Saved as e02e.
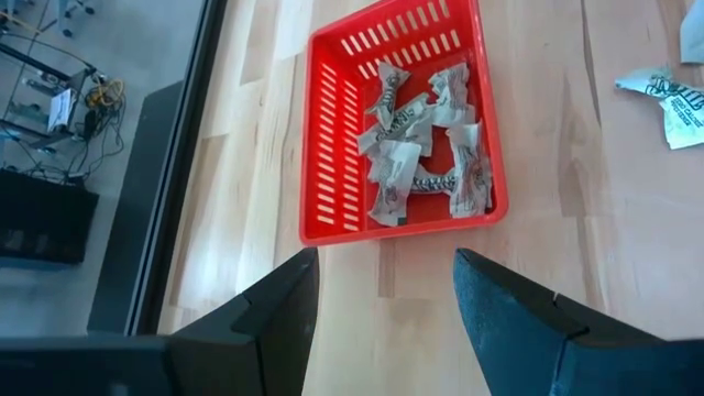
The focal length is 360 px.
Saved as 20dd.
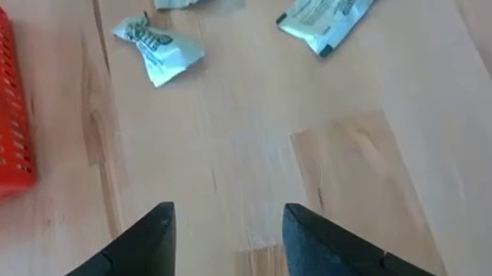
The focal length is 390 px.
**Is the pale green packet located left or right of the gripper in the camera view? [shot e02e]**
right

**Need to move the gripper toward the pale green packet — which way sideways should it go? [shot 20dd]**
left

